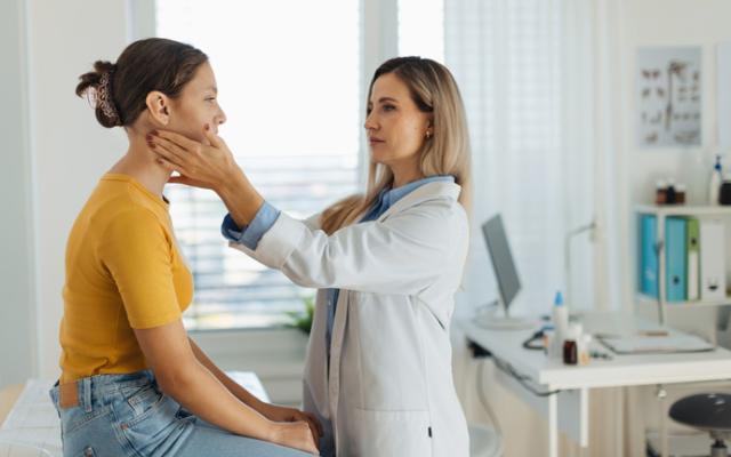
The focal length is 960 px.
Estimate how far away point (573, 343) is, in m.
2.96
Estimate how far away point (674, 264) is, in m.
3.73
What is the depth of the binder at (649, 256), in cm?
381.8
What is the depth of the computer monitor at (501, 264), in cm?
336.9
